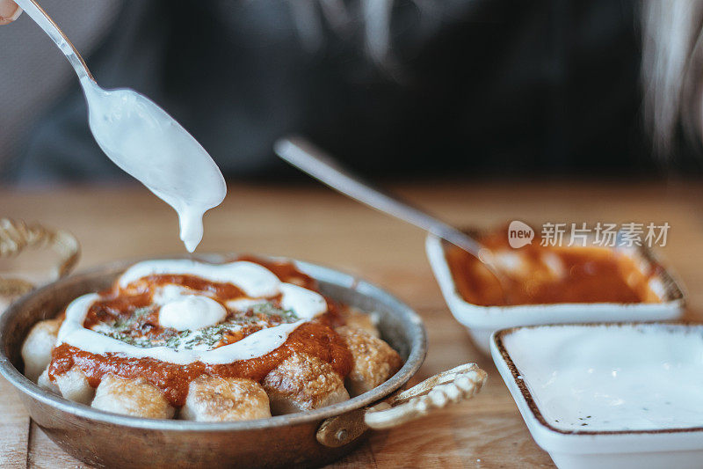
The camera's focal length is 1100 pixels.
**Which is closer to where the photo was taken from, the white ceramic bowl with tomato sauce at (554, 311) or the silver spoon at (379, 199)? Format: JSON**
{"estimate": "white ceramic bowl with tomato sauce"}

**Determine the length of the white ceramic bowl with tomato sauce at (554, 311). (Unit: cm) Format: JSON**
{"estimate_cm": 10.4}

